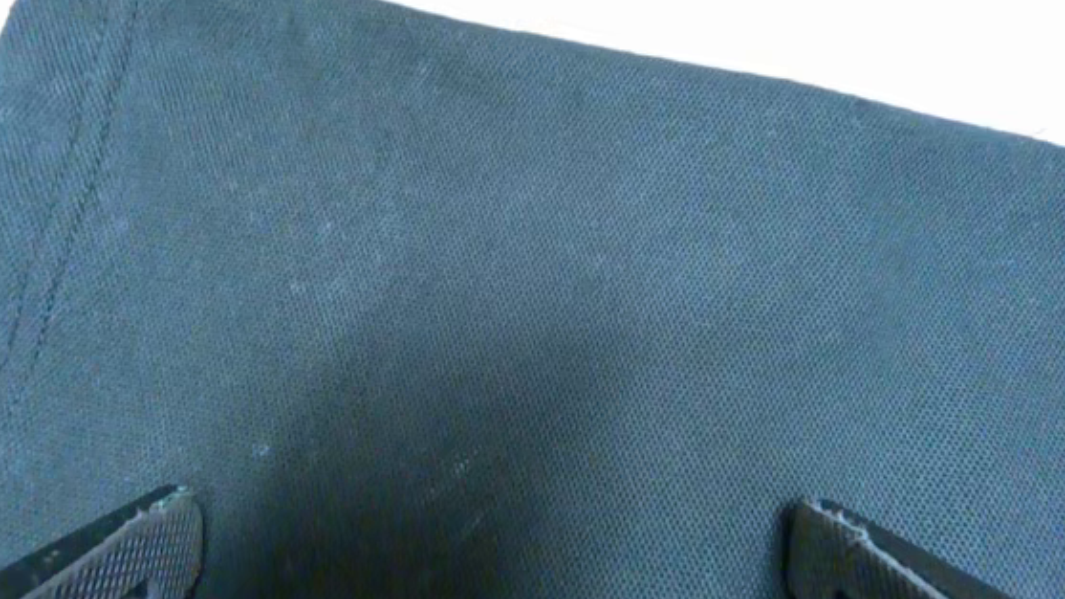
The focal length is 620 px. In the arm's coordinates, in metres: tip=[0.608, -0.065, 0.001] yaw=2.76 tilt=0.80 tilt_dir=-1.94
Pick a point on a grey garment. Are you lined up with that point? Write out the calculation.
Grey garment: pixel (517, 299)
Where the gripper would land if it went straight down: (493, 523)
Offset right in the image ≈ 0.003 m
Offset up in the image ≈ 0.038 m
Image right, in the arm's axes = (cos(yaw), sin(yaw)) = (cos(2.76), sin(2.76)) = (-0.928, 0.372)
Image up, in the arm's axes = (-sin(yaw), cos(yaw)) = (-0.372, -0.928)
Move = offset right × image right + offset up × image up = 0.003 × (-0.928, 0.372) + 0.038 × (-0.372, -0.928) = (-0.017, -0.034) m
New position = tip + move = (0.608, -0.065) + (-0.017, -0.034) = (0.591, -0.099) m
Distance to move = √((-0.017)² + (-0.034)²) = 0.038 m
Lined up (within 0.02 m)? 0.038 ≥ 0.02, so no
